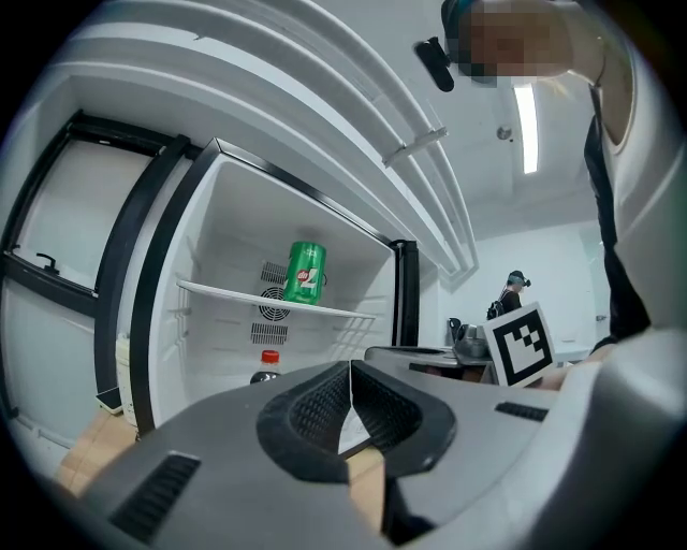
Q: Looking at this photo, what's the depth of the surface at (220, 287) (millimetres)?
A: about 291mm
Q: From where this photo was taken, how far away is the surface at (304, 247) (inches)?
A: about 10.5in
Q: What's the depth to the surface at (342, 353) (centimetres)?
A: about 40.3cm
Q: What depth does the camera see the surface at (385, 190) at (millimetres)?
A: about 1148mm
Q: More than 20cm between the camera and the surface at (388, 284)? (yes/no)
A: yes
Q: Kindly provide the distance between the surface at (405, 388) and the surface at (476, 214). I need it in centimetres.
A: about 363.4cm
